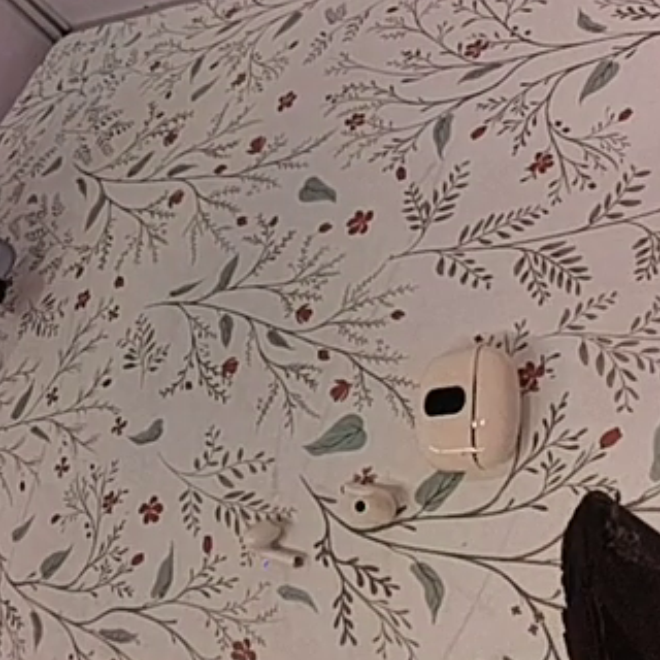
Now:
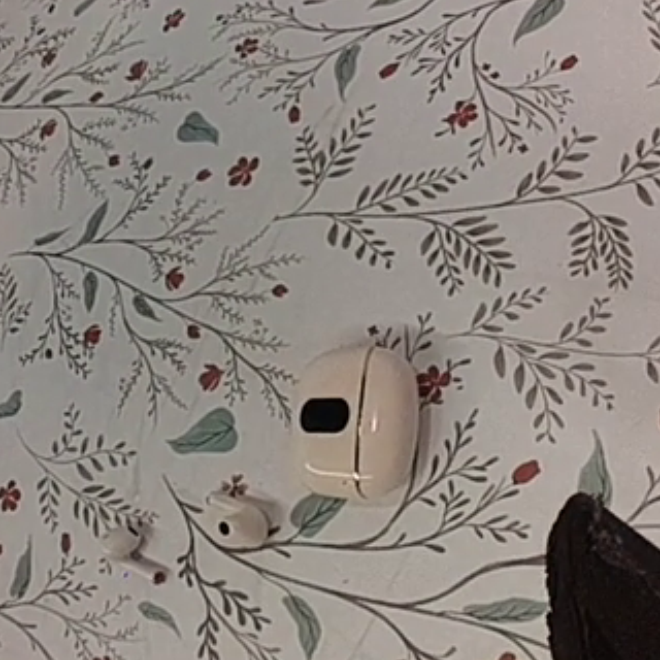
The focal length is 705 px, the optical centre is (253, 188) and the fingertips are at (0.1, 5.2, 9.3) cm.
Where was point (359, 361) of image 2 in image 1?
[470, 362]
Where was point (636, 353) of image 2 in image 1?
out of view
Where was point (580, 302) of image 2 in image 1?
[645, 300]
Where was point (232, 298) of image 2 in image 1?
[356, 324]
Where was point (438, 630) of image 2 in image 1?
[545, 576]
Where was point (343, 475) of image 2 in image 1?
[462, 450]
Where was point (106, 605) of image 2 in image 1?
[246, 593]
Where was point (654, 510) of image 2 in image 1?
out of view
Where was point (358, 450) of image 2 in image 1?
[473, 428]
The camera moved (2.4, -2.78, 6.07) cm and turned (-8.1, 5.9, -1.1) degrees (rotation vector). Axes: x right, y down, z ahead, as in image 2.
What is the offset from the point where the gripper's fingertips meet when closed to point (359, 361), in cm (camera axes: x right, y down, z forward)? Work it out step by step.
Same point in image 1: (470, 362)
Lens distortion: significant, but it mostly cancels in the depth
With the camera's turn undone = (470, 362) rotated by (8.1, -5.9, 1.1) degrees = (386, 259)
Shift in y = 259 - 361 = -102 px
Pixels from centre = 259 - 188 = 71 px
Depth = (focal length * move down - pixels from centre * move ahead) / shift = (705 * (-2.78) - 71 * 6.07) / (-102) = (-1959.9 - 430.97) / (-102) = -2390.87 / (-102) = 23.4 cm
Right of the camera: about 3.6 cm
Down from the camera: about 5.9 cm
From the fingertips = (right, down, depth) - fingertips = (3.6, 5.9, 23.4) - (0.1, 5.2, 9.3) = (3.5, 0.7, 14.1) cm
Would closing now pinch that exact spot? no
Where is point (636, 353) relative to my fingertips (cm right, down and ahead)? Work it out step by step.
Same point in image 1: out of view, so can't triangulate
Depth by eye: about 20.5 cm
Right of the camera: about 12.6 cm
Down from the camera: about 5.5 cm
From the fingertips = (right, down, depth) - fingertips = (12.6, 5.5, 20.5) - (0.1, 5.2, 9.3) = (12.5, 0.3, 11.2) cm
Would closing now pinch that exact spot? no
